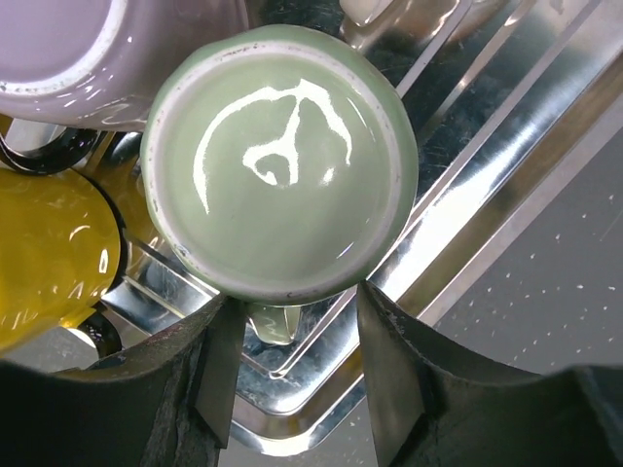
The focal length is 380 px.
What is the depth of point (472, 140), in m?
0.182
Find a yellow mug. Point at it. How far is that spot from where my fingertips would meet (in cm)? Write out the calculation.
Where the fingertips would meet: pixel (301, 288), depth ~ 14.9 cm
Yellow mug: pixel (59, 228), depth ~ 16.0 cm
Forward = object depth - fingertip depth = 16.0 - 14.9 = 1.1 cm
Right of the fingertips ~ -10.3 cm
Down from the fingertips ~ -2.4 cm
Total distance = sqrt(forward**2 + right**2 + down**2) = sqrt(1.1**2 + (-10.3)**2 + (-2.4)**2) = 10.6 cm
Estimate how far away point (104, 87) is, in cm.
10.6
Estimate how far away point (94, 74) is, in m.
0.103
